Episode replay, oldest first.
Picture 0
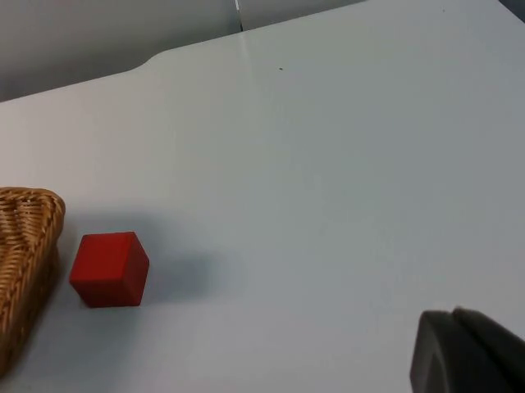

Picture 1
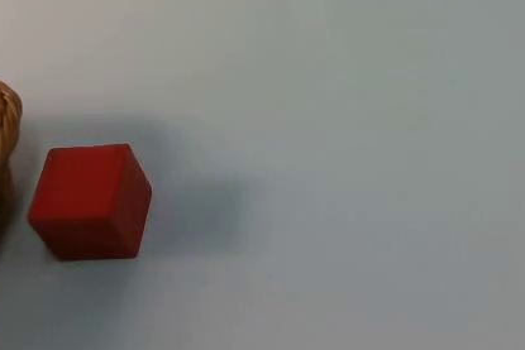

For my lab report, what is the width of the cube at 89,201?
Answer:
Somewhere near 7.2 centimeters.
